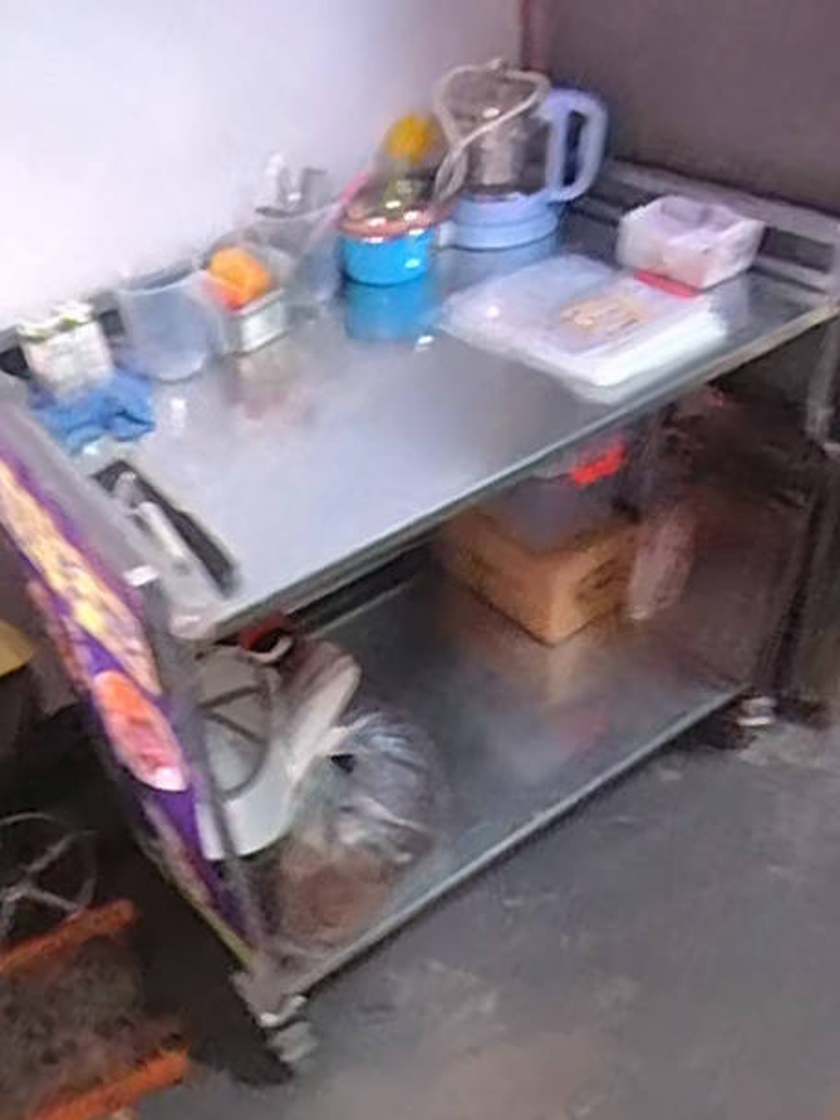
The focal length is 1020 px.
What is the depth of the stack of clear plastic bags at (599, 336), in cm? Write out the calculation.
Opposite edges: (439, 322), (726, 335)
Actual size ≈ 37.1 cm
Size in the image = √((726 − 439)² + (335 − 322)²) = 287 px
Depth = focal length × actual size ÷ size in the image = 1020 × 37.1 ÷ 287 = 131.9 cm
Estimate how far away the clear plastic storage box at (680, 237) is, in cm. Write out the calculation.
Opposite edges: (619, 221), (754, 259)
Actual size ≈ 18.3 cm
Size in the image = √((754 − 619)² + (259 − 221)²) = 140 px
Depth = focal length × actual size ÷ size in the image = 1020 × 18.3 ÷ 140 = 133.3 cm
